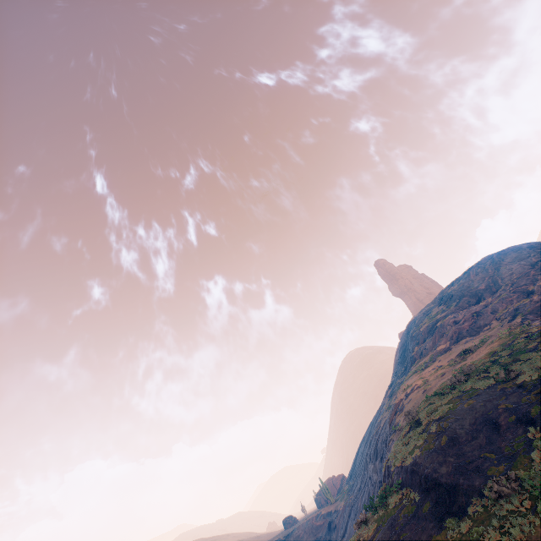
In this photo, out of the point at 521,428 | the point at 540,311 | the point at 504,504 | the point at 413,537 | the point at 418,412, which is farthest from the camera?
the point at 540,311

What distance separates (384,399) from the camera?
2110 inches

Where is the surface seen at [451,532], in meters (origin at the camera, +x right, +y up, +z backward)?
(7.09, -10.26, -10.58)

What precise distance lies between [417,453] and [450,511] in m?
3.50

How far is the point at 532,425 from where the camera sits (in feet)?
40.4

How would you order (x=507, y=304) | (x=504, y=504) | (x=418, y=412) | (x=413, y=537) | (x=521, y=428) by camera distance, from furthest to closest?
(x=507, y=304) → (x=418, y=412) → (x=521, y=428) → (x=413, y=537) → (x=504, y=504)

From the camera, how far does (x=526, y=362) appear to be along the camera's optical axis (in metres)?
17.0

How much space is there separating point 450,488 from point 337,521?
40.5 meters

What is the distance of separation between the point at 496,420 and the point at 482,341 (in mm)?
18610

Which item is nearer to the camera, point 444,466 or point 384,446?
point 444,466

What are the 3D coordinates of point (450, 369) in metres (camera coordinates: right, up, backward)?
(17.80, -9.79, -26.67)

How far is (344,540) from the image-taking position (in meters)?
34.2

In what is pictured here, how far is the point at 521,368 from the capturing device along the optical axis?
53.4ft

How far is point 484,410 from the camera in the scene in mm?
14688

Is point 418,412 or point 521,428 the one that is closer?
point 521,428

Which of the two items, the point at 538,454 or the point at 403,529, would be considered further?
the point at 403,529

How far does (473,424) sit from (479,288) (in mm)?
38734

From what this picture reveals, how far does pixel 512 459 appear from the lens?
11500 millimetres

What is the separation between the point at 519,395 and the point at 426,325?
38.9 meters

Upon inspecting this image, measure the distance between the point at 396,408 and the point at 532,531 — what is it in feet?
70.2

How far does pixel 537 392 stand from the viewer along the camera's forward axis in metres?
13.8

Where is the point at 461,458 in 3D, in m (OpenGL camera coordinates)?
(9.10, -8.98, -12.91)

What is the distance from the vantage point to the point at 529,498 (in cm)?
955
